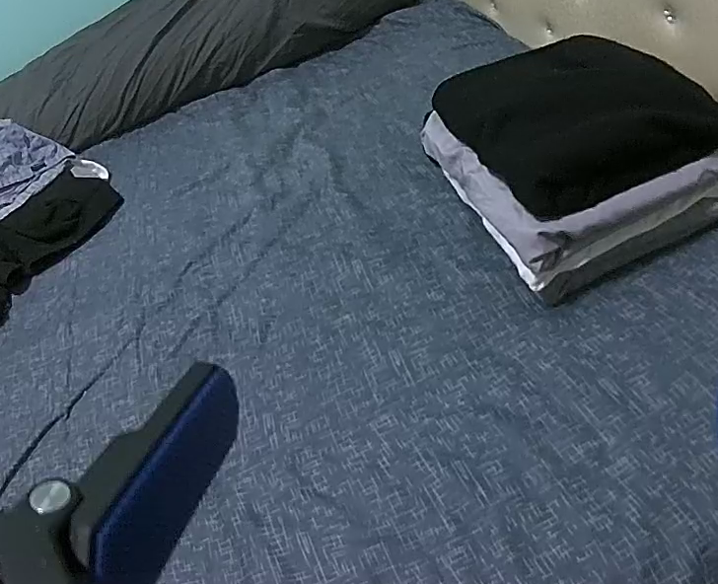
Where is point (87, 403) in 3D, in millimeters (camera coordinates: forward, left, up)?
(684, 333, -143)

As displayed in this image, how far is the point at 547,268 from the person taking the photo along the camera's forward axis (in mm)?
539

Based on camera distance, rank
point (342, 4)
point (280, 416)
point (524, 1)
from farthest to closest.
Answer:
1. point (342, 4)
2. point (524, 1)
3. point (280, 416)

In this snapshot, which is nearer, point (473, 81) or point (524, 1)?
point (473, 81)

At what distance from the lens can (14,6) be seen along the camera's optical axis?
1.249 m

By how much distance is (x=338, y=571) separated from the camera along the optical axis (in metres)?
0.447

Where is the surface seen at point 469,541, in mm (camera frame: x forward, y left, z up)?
(432, -76, -191)

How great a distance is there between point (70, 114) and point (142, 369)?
29.50 inches

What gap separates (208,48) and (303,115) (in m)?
0.303

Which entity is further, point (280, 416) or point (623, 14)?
point (623, 14)

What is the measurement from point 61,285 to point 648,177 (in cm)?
82.5

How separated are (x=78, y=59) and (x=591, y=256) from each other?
1.193m

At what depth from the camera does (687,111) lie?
482 millimetres

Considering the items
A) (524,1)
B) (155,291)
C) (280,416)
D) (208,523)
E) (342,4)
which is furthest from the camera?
(342,4)

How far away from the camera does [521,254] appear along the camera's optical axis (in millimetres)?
538

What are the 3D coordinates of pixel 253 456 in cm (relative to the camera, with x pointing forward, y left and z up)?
(56.7, 10.4, -15.8)

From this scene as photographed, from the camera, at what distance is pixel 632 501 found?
15.85 inches

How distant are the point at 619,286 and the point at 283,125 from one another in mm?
698

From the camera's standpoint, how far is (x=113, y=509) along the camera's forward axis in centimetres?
8.2

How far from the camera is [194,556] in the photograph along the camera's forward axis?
1.611 feet

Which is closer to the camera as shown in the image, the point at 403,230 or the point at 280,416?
the point at 280,416

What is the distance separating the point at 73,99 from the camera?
117.7 cm

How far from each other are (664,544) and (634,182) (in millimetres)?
319
